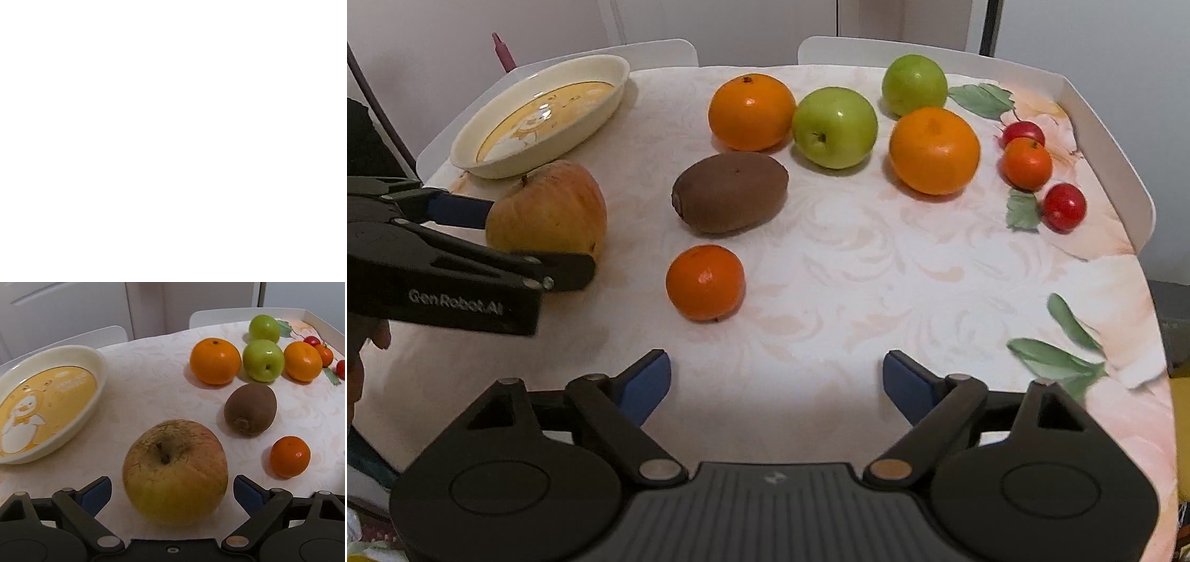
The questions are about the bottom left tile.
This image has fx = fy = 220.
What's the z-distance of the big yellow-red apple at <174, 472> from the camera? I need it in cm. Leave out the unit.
11.6
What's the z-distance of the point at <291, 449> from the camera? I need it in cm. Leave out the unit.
15.9
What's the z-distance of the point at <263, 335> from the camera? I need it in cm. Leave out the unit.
29.0
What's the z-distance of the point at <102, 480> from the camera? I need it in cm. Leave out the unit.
12.5
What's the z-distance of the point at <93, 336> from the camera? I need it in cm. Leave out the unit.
30.0
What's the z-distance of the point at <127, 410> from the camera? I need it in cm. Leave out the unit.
23.4
